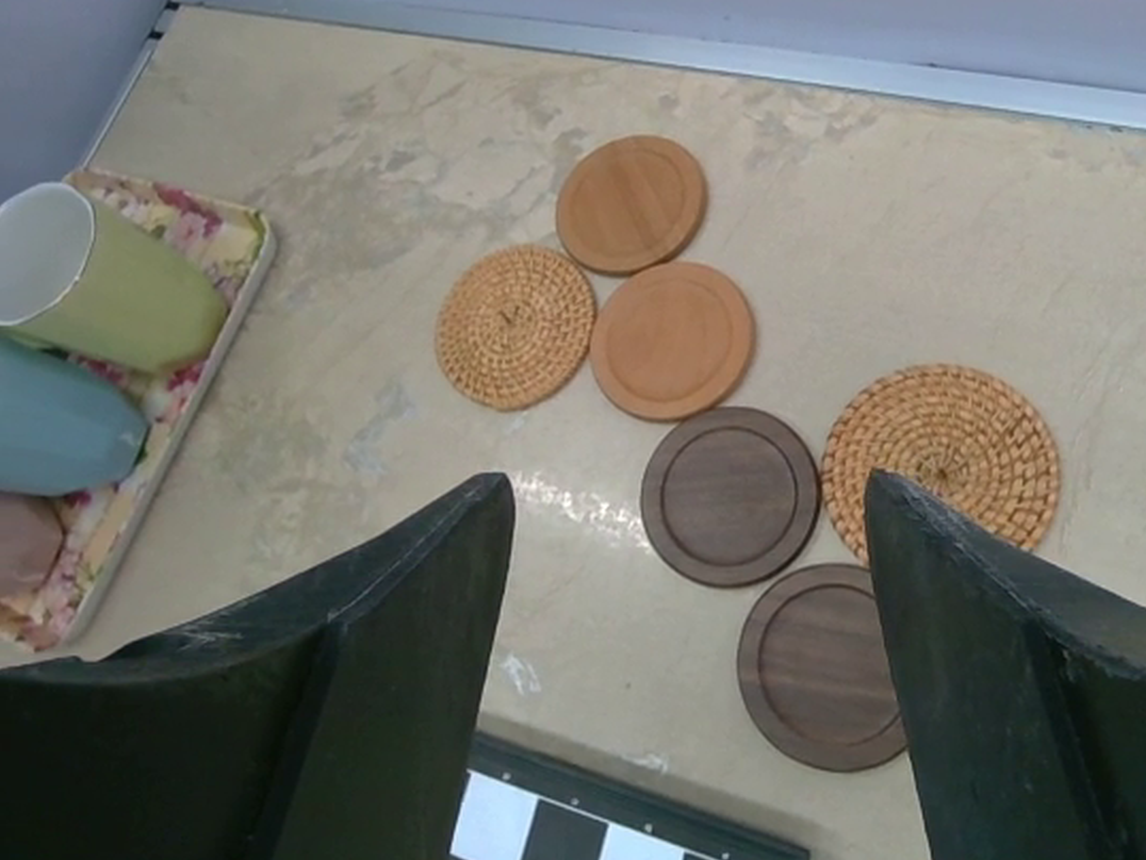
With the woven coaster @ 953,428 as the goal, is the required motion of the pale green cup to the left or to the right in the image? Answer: right
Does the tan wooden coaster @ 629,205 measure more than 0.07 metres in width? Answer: Yes
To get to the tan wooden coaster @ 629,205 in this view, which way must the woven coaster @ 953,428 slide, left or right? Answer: left
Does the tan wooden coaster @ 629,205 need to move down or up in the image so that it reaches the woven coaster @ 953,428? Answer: down
